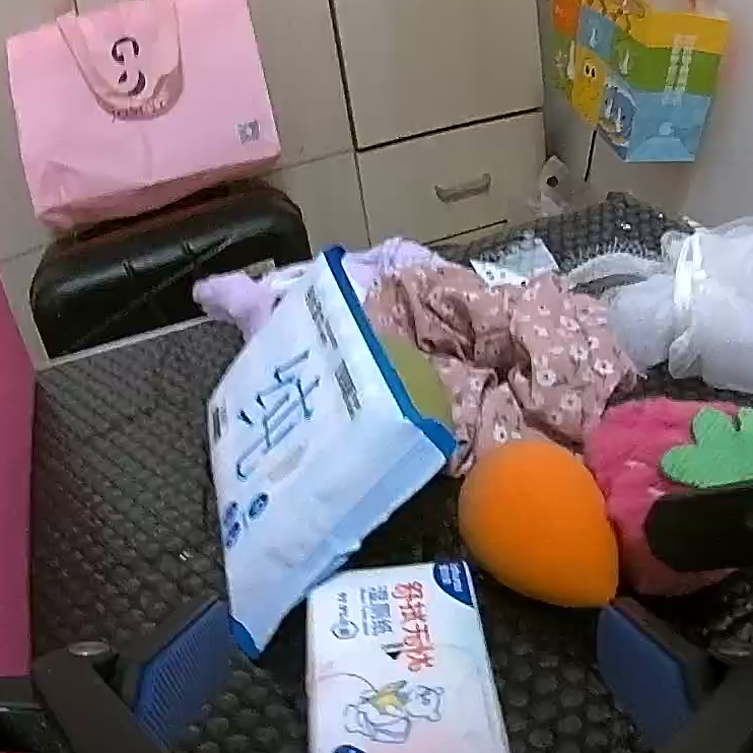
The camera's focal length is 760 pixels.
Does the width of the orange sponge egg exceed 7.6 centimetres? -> No.
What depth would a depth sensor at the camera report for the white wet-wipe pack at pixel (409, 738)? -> Close to 15.6 centimetres.
